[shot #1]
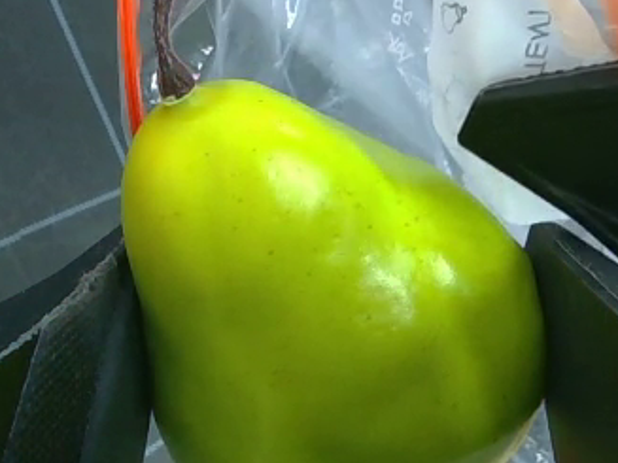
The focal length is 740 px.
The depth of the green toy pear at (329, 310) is 10.7 centimetres.
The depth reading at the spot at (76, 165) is 33.4 centimetres.
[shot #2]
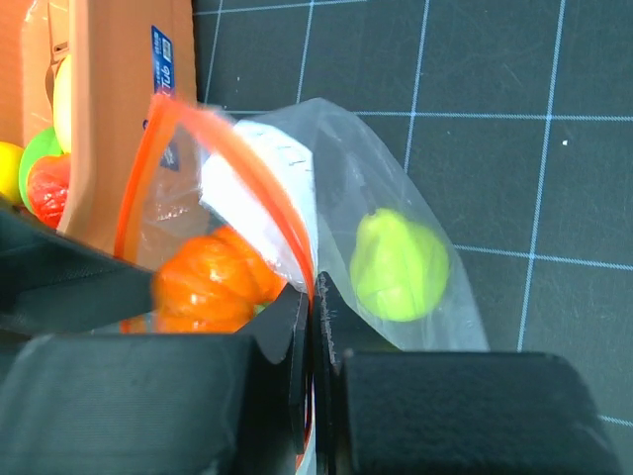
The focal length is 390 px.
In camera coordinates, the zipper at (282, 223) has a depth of 12.0 centimetres.
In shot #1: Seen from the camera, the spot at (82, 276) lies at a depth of 11.5 centimetres.
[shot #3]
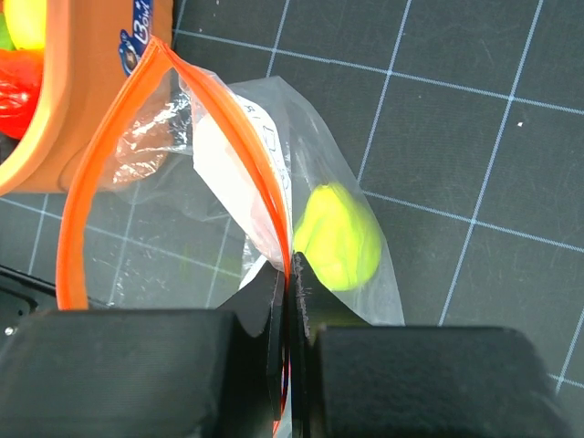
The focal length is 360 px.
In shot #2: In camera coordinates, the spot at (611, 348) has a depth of 27.4 centimetres.
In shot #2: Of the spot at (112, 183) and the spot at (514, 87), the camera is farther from the spot at (514, 87).
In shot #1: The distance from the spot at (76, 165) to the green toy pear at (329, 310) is 25.3 centimetres.
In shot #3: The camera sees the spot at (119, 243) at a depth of 36.9 centimetres.
